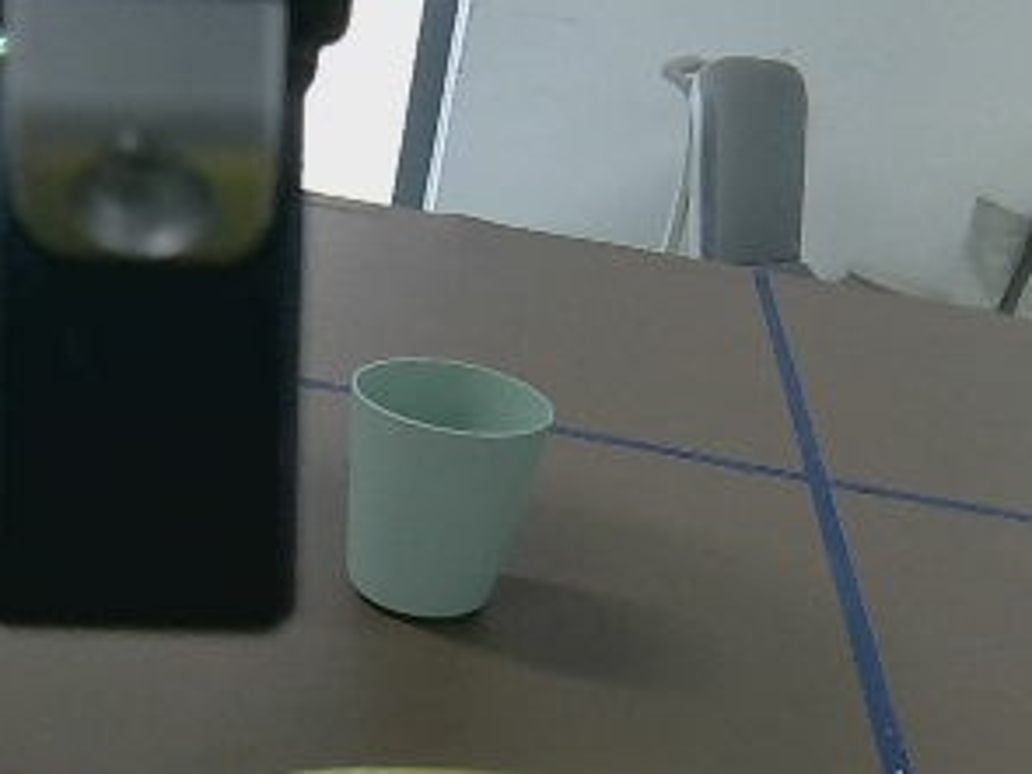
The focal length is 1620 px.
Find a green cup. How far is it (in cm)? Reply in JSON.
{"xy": [442, 439], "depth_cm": 59.2}
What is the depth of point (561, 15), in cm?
214.8
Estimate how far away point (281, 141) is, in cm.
8.4
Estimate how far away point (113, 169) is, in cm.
8.3
